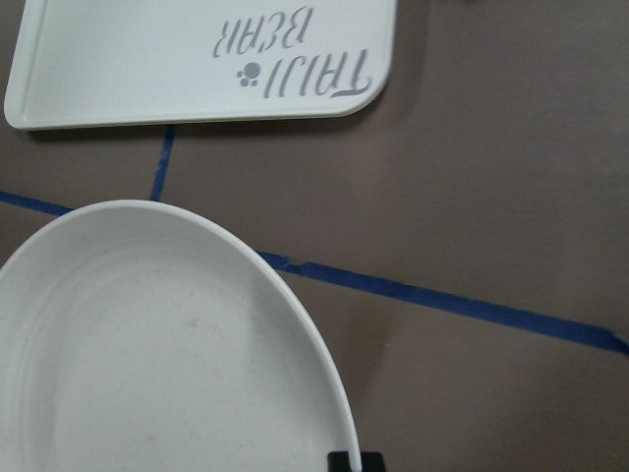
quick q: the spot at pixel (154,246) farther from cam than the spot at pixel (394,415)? no
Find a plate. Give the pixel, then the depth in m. (148,355), 0.20 meters
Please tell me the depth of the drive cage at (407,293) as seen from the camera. I don't see any drive cage in this image.
